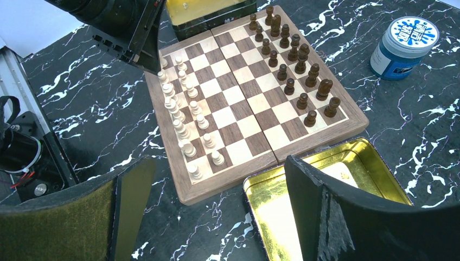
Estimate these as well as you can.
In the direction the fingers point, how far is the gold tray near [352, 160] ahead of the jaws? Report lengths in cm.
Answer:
9.6 cm
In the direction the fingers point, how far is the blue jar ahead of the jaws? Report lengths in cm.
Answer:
22.8 cm
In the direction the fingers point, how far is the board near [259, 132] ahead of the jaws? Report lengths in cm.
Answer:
13.7 cm
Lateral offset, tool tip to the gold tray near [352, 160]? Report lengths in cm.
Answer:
17.9 cm to the right
